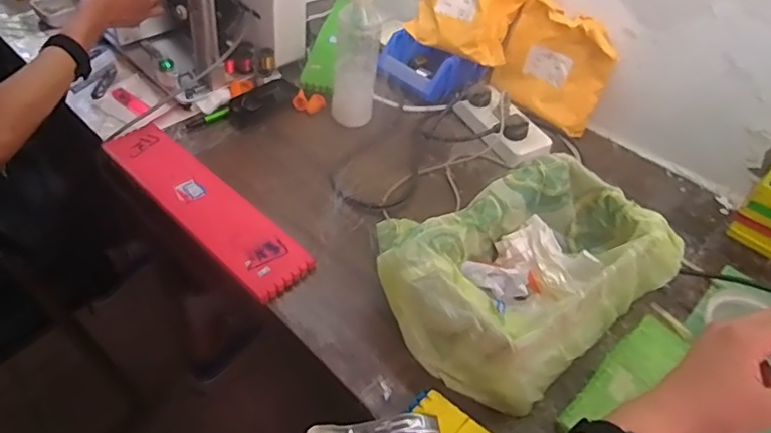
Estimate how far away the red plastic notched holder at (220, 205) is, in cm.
70.8
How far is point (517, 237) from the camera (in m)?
0.539
